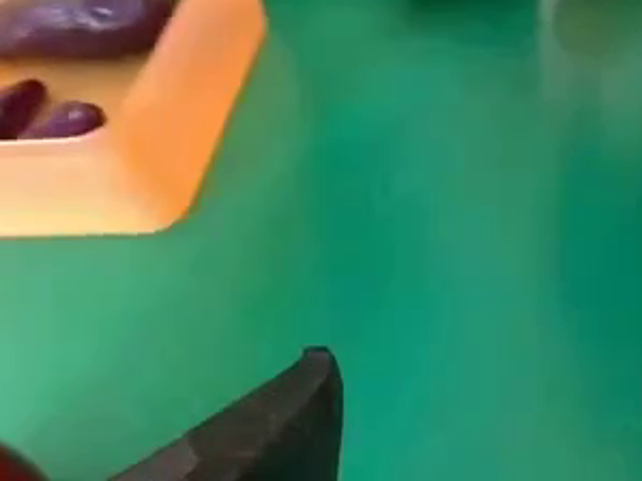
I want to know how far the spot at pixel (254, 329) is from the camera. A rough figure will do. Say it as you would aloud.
Two hundred eighty-three millimetres
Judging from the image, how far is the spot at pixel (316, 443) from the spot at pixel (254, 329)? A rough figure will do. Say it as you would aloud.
One hundred ninety-five millimetres
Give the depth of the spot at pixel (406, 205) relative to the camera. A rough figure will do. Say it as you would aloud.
Three hundred two millimetres
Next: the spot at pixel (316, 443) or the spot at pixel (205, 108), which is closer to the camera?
The spot at pixel (316, 443)
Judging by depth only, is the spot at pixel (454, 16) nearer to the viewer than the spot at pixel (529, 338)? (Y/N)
N
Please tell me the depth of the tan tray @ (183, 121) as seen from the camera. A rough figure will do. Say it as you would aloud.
Three hundred thirty-six millimetres
